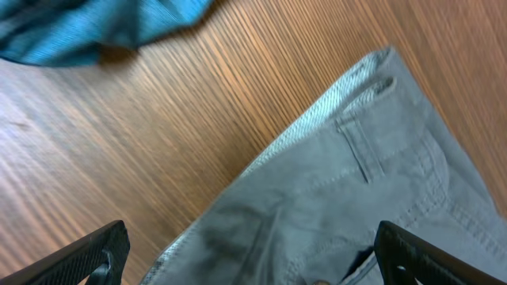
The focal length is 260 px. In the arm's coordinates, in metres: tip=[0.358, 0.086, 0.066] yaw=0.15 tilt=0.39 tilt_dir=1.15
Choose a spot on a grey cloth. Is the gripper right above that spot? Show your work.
Grey cloth: at (367, 165)
Going straight down, the gripper lands at: (226, 177)
Error right in the image ~ 0.104 m
Error up in the image ~ 0.007 m
Image right, in the arm's axes = (cos(yaw), sin(yaw)) = (cos(0.15), sin(0.15)) = (0.989, 0.149)
Image up, in the arm's axes = (-sin(yaw), cos(yaw)) = (-0.149, 0.989)
Move = error right * image right + error up * image up = 0.104 * (0.989, 0.149) + 0.007 * (-0.149, 0.989) = (0.102, 0.022) m
Goal = tip + move = (0.358, 0.086) + (0.102, 0.022) = (0.460, 0.108) m
Length of the move = sqrt(0.102**2 + 0.022**2) = 0.104 m
Lined up (within 0.02 m)? 0.104 >= 0.02, so no
